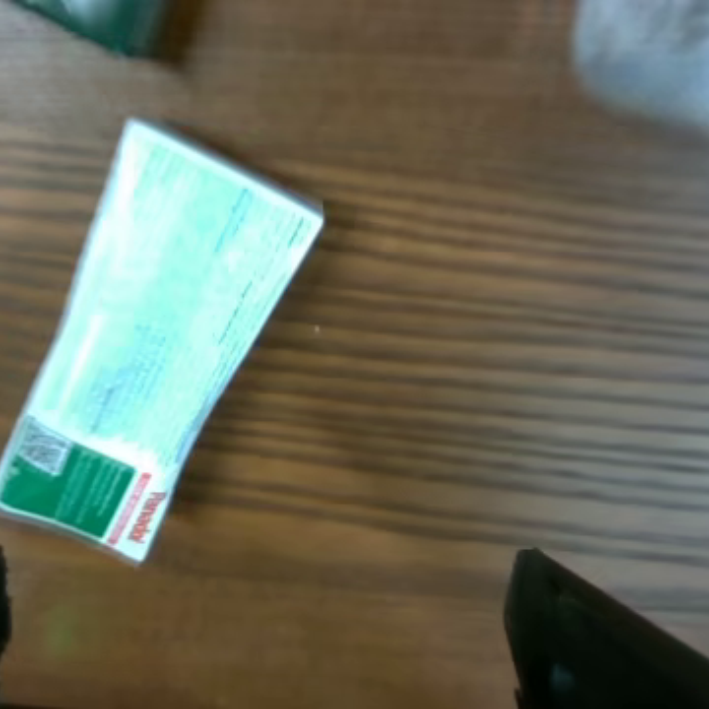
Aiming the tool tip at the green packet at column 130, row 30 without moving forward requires 1 inch left and 3 inches up.
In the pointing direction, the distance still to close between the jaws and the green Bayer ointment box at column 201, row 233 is 3 inches.
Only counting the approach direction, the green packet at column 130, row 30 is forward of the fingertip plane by 3 inches.
